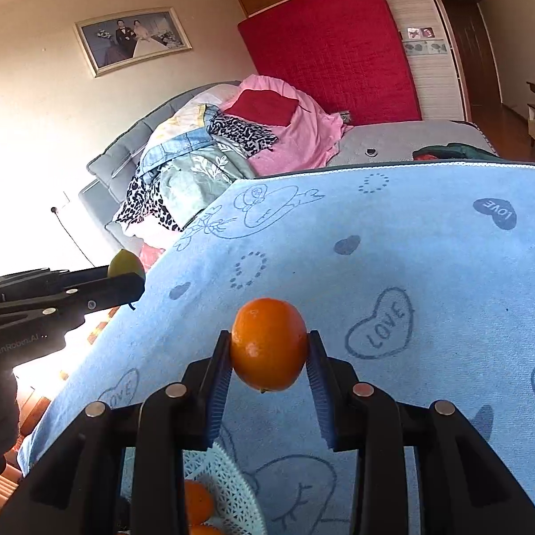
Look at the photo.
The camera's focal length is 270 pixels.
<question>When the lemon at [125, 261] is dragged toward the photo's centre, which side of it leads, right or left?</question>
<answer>right</answer>
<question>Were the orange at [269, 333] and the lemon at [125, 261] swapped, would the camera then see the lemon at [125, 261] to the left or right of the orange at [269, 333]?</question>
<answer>right</answer>
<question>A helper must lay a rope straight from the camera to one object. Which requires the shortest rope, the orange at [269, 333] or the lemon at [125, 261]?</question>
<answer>the orange</answer>
